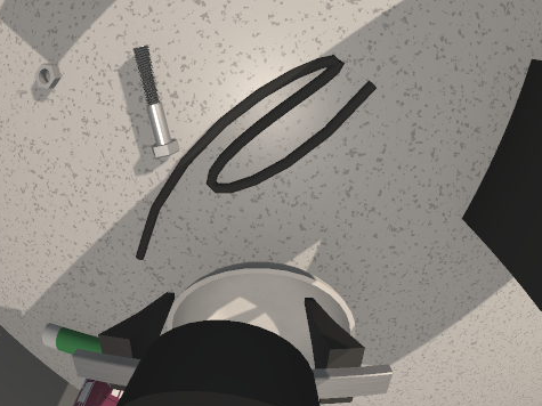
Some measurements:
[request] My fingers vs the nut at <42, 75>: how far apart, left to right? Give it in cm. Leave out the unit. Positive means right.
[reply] -10.7
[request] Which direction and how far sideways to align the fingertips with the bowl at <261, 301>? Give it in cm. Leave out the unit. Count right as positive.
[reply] 1.3
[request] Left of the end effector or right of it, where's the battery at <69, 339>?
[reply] left
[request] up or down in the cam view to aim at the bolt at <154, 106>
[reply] up
